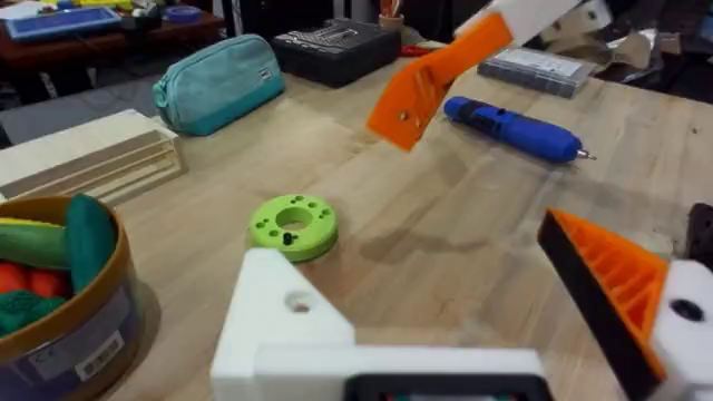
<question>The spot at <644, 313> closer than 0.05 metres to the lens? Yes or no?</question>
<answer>No.</answer>
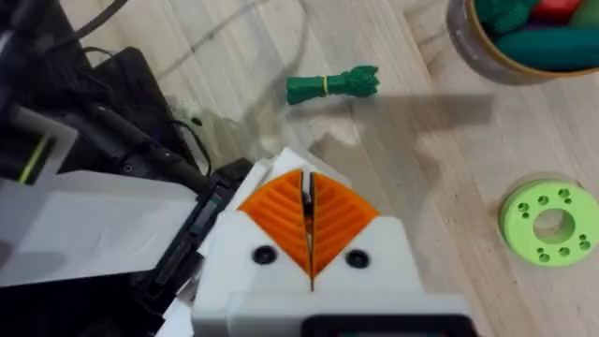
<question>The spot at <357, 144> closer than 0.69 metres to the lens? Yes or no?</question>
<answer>Yes.</answer>
